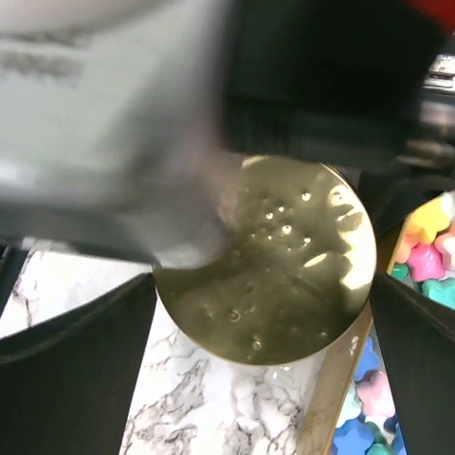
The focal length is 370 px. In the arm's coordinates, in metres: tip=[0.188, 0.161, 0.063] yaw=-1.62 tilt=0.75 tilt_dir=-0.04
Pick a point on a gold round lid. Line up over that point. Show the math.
Gold round lid: pixel (289, 286)
Spot straight below the gripper: (261, 278)
Error right in the picture ~ 0.011 m
Error up in the picture ~ 0.001 m
Picture right, in the arm's axes = (cos(yaw), sin(yaw)) = (cos(-1.62), sin(-1.62)) = (-0.049, -0.999)
Picture up, in the arm's axes = (-sin(yaw), cos(yaw)) = (0.999, -0.049)
Move = error right * picture right + error up * picture up = 0.011 * (-0.049, -0.999) + 0.001 * (0.999, -0.049) = (0.000, -0.011) m
Goal = tip + move = (0.188, 0.161) + (0.000, -0.011) = (0.188, 0.150) m
Length of the move = sqrt(0.000**2 + (-0.011)**2) = 0.011 m
Lined up before moving (within 0.02 m)? 0.011 < 0.02, so yes
